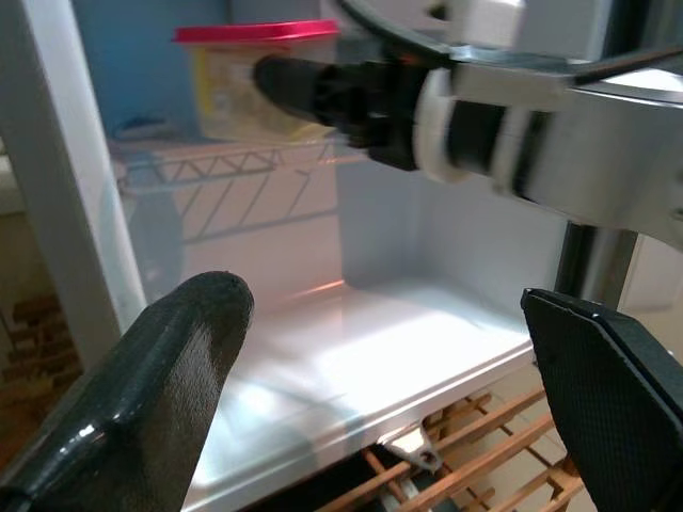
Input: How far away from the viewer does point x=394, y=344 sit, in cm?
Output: 42.7
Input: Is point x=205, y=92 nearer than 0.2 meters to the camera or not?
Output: No
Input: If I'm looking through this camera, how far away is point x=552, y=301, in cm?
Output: 9.1
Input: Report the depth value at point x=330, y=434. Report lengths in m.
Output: 0.338
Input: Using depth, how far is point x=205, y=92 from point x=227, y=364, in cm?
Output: 23.1
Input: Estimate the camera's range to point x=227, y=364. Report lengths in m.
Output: 0.088
